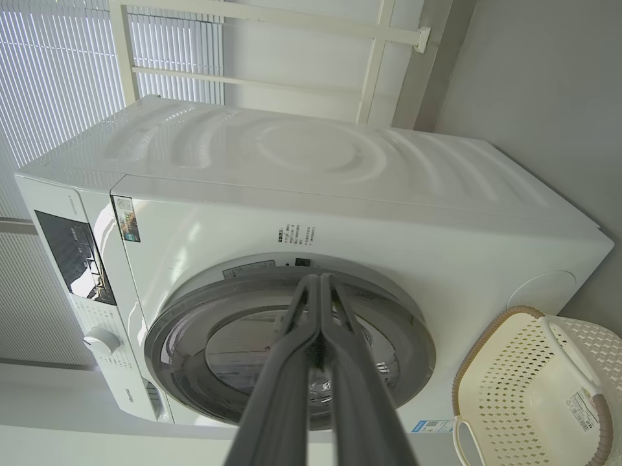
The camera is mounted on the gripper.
* **point-to-point distance the surface at (566, 279)–the surface at (0, 257):** 250 centimetres
* **viewer distance to the surface at (65, 335):** 207 centimetres
* **depth to the surface at (460, 99):** 100 centimetres
* **the surface at (0, 257) depth (from camera):** 174 centimetres
